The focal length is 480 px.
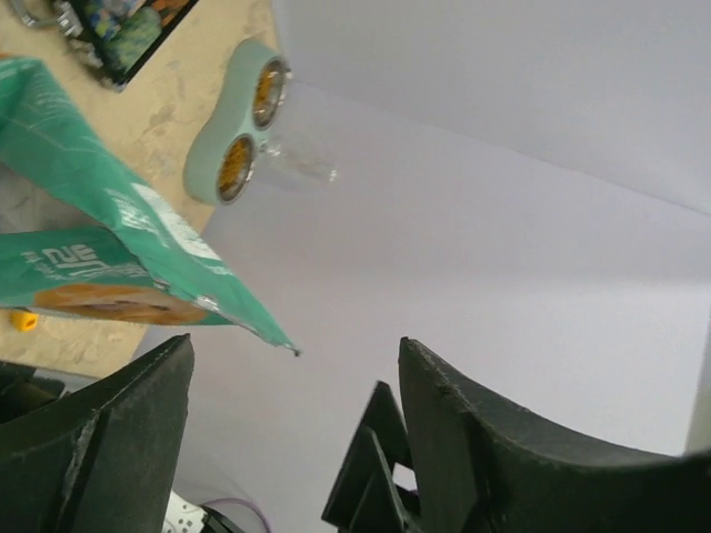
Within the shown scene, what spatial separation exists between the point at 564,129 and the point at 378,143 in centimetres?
35.6

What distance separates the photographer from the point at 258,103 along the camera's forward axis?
2.817ft

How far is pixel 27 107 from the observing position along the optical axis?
22.0 centimetres

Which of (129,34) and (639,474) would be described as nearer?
(639,474)

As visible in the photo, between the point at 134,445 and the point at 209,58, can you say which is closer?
the point at 134,445

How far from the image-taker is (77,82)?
0.51 metres

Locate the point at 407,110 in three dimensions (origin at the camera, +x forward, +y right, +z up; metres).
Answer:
(1.012, 0.106, 0.327)

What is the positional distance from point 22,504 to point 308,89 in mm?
1101

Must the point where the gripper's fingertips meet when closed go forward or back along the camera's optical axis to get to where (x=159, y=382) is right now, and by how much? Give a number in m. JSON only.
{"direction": "back", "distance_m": 0.036}

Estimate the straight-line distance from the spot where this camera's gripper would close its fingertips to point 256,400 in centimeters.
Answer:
75.9

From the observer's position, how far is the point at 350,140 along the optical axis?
3.366 ft

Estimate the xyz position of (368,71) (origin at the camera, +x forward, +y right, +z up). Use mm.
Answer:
(949, 24, 385)

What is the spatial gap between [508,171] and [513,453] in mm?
986

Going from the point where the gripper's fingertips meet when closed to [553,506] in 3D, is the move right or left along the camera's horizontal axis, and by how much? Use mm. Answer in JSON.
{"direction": "right", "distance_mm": 41}

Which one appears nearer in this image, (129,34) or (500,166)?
(129,34)

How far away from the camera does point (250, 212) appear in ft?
3.19

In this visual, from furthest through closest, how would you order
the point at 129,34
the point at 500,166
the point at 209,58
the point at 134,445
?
the point at 500,166 > the point at 209,58 > the point at 129,34 > the point at 134,445

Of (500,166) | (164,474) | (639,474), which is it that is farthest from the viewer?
(500,166)

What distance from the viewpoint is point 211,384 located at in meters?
0.86

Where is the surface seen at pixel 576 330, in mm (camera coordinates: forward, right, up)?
(880, 392, -114)

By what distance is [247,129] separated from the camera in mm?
831

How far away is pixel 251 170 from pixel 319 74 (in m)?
0.28

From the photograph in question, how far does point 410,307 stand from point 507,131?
0.39m

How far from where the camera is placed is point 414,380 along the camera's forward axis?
12.5cm

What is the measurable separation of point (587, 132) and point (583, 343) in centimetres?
37.4

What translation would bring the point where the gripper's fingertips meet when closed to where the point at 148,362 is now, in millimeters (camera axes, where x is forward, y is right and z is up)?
(-34, -32, 2)

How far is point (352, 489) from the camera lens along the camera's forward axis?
379mm
